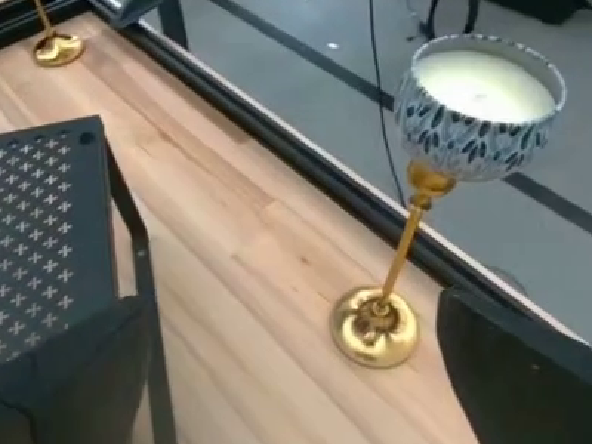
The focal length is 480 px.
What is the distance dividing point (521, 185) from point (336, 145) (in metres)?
0.603

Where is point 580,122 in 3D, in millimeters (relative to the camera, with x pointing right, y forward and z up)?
(995, 1773, 350)

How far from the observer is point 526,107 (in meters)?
0.186

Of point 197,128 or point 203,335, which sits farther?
point 197,128

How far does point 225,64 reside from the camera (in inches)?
77.87

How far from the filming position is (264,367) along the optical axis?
13.87 inches

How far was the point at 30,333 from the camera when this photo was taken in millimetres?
220

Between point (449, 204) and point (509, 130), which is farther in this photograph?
point (449, 204)

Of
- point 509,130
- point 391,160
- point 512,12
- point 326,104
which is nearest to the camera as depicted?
point 509,130

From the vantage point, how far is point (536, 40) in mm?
2090

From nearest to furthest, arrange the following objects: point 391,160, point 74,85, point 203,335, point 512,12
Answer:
point 203,335, point 74,85, point 391,160, point 512,12

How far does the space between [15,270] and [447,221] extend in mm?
1395

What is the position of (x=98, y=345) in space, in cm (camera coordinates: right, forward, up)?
(-3.0, 7.1, -1.9)

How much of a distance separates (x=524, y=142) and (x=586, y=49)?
7.396ft

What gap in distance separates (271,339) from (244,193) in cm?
14.9

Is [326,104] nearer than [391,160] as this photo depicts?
No

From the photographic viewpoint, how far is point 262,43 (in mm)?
2071

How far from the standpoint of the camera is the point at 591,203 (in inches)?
60.86

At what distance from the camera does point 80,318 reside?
0.224 metres

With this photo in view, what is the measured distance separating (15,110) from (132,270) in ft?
0.893

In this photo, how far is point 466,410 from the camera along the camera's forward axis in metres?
0.098

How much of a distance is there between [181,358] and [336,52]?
1.883m

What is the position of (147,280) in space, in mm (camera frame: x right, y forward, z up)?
(-125, 392, -49)
